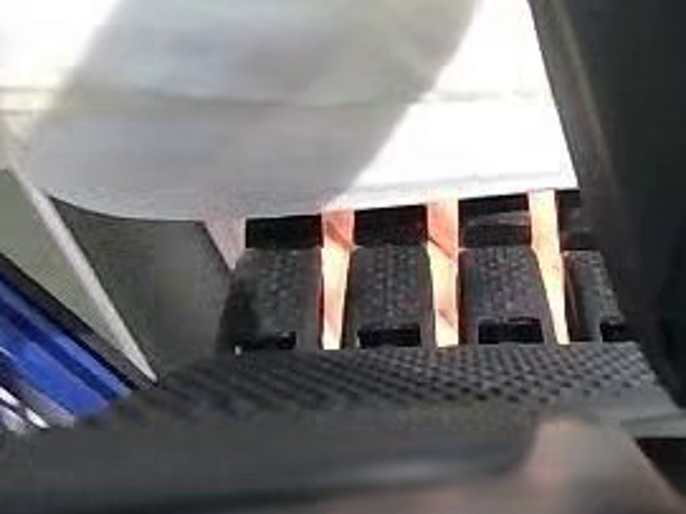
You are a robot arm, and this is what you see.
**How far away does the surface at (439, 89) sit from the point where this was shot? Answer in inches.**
5 in

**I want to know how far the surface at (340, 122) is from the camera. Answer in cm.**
12 cm

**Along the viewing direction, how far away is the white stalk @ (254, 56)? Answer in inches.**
4 in

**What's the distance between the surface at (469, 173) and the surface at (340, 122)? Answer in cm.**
2 cm

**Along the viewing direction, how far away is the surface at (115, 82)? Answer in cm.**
12 cm

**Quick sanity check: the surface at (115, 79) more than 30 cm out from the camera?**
no

